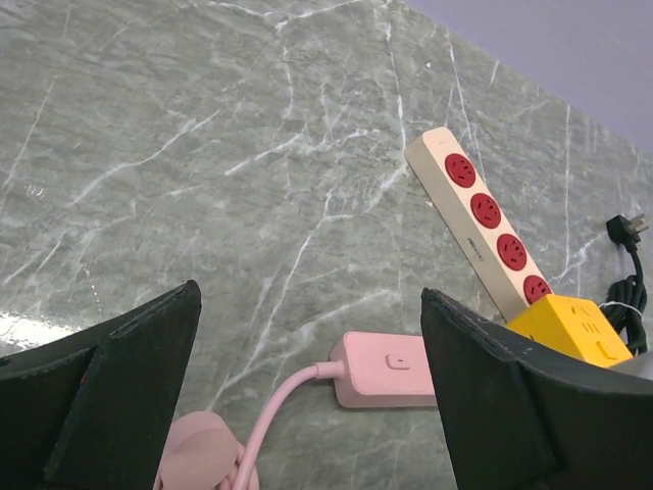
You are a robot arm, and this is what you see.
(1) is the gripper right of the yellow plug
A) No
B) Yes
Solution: A
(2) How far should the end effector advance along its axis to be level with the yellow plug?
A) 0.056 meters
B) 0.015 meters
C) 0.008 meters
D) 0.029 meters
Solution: A
